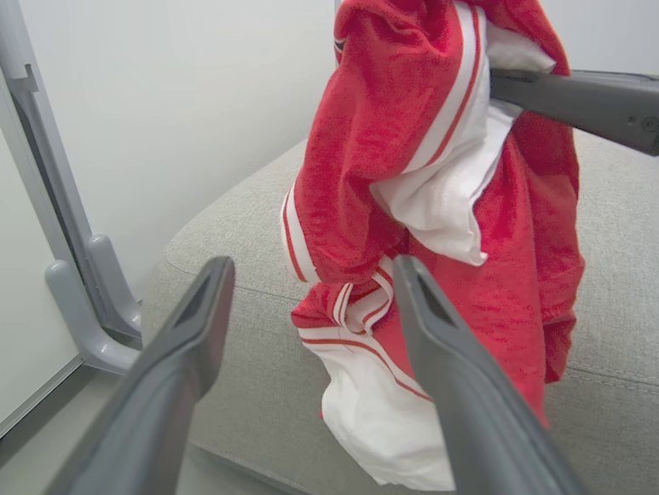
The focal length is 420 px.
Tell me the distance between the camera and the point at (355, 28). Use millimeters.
152 mm
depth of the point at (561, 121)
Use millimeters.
169 mm
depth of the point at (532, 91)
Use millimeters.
172 mm
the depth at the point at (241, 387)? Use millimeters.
378 mm
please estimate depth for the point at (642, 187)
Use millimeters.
430 mm
